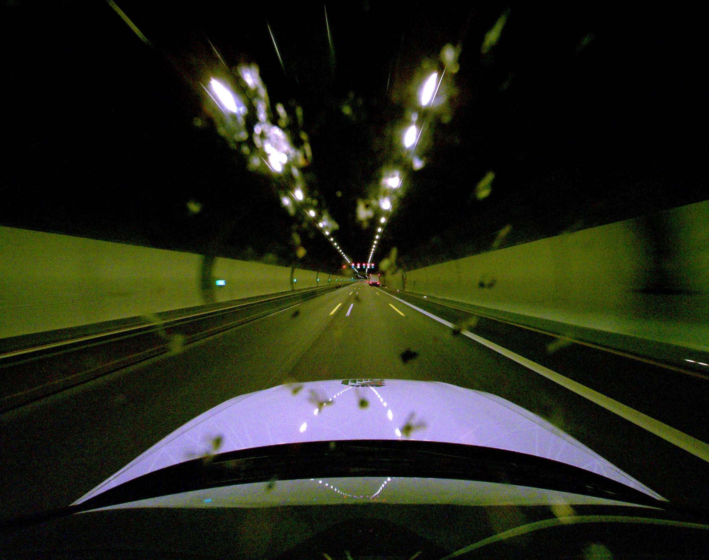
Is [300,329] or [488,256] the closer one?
[300,329]

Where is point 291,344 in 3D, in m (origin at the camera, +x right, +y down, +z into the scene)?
(-1.60, 1.56, 6.30)

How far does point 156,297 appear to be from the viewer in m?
12.4

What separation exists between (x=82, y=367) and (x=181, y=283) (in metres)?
11.5

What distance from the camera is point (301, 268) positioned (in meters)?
40.7

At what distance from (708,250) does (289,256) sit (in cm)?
3097

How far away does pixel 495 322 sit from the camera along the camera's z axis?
9.56 m

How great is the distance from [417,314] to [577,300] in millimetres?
5670

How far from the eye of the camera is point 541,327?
8046 mm

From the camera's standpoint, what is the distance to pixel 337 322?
9.65 meters

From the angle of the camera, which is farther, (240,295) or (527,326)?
(240,295)

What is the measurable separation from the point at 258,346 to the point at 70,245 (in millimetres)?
8068

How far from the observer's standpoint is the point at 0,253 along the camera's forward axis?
714 centimetres

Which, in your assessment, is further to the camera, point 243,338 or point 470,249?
point 470,249

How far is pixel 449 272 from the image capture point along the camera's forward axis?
21.7m

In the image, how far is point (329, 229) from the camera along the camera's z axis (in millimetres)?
32519

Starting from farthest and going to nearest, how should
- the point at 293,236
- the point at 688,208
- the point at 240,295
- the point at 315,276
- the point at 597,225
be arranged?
1. the point at 315,276
2. the point at 293,236
3. the point at 240,295
4. the point at 597,225
5. the point at 688,208

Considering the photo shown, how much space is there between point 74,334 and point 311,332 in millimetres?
6737

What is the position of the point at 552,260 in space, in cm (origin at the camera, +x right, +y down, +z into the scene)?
(713, -66, 981)

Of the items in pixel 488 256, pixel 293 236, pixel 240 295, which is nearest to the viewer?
pixel 488 256

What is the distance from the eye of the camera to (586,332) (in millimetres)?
7201

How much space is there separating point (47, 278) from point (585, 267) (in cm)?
1683

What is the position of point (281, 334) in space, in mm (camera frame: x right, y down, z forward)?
(-2236, 1595, 7640)
